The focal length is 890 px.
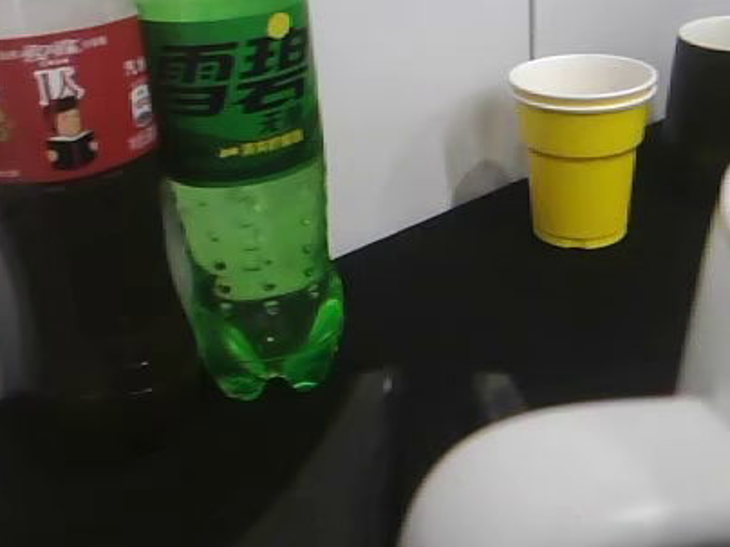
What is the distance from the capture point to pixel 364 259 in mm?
449

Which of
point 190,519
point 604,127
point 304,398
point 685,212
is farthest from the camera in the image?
point 685,212

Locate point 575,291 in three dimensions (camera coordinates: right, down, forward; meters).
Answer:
(0.097, 0.008, 0.406)

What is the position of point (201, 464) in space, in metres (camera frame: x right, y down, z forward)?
(-0.056, 0.066, 0.320)

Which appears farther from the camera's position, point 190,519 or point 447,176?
point 447,176

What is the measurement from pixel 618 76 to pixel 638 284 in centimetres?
11.6

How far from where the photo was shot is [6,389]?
0.368m

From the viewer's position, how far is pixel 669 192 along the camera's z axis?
49.8cm

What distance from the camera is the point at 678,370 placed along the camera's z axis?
34.6 cm

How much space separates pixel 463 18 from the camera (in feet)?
1.524

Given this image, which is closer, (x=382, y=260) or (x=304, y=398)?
(x=304, y=398)

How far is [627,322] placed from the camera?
0.379 meters

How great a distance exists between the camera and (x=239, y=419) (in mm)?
340

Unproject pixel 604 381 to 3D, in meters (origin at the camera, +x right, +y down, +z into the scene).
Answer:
(0.092, 0.041, 0.342)

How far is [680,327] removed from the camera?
373 mm

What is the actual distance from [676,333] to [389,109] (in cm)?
18.0

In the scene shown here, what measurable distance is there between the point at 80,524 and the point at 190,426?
5.2 centimetres

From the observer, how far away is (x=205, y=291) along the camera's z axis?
34.0 cm

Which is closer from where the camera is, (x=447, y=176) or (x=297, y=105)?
(x=297, y=105)

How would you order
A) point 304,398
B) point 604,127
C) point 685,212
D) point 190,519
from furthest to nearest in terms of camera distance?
point 685,212 → point 604,127 → point 304,398 → point 190,519

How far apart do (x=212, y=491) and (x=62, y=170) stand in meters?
0.116

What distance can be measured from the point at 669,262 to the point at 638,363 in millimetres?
93

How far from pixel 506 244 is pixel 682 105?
0.132 m
